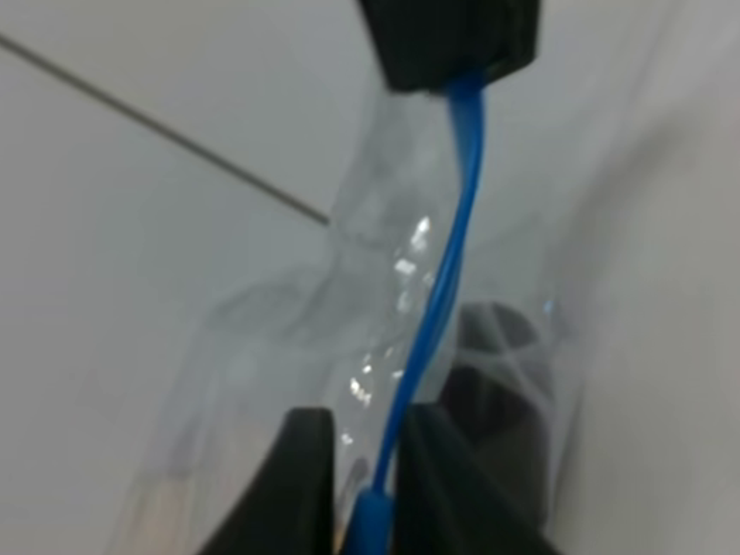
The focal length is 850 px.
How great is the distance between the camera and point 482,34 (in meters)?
0.138

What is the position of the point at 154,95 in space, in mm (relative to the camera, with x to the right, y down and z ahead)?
(-98, -83, 389)

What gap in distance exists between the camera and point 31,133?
372 millimetres

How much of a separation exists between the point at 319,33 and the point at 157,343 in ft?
0.560

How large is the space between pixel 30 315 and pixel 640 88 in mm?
262

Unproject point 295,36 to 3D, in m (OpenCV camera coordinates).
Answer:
(-0.036, -0.118, 0.415)

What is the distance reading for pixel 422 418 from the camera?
0.115 m

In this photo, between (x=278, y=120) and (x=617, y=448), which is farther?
(x=278, y=120)

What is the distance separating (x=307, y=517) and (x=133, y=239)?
305 mm

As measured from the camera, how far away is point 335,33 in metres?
0.423

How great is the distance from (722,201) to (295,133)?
0.664 feet

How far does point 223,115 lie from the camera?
39.7 cm

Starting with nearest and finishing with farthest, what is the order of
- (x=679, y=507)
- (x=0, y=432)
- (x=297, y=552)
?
(x=297, y=552), (x=679, y=507), (x=0, y=432)

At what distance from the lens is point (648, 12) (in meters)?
0.348

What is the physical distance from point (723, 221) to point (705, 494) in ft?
0.289

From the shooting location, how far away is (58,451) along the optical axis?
0.354 m

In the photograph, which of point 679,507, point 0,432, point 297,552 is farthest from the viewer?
point 0,432

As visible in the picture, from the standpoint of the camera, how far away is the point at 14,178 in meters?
0.365

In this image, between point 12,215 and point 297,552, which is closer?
point 297,552

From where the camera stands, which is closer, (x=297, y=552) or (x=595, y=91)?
(x=297, y=552)

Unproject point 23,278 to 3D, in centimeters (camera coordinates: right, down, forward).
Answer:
(-14.6, 0.1, 35.8)

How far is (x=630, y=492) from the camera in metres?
0.248

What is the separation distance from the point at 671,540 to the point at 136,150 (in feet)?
0.890
